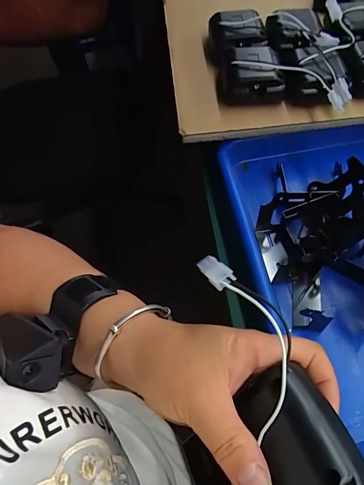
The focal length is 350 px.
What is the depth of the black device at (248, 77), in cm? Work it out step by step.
Edges: (220, 77), (284, 77)
True span ≈ 6.8 cm
Span in pixels = 284 - 220 = 64 px
Distance from the camera = focal length × true span / span in pixels = 350 × 6.8 / 64 = 37.2 cm
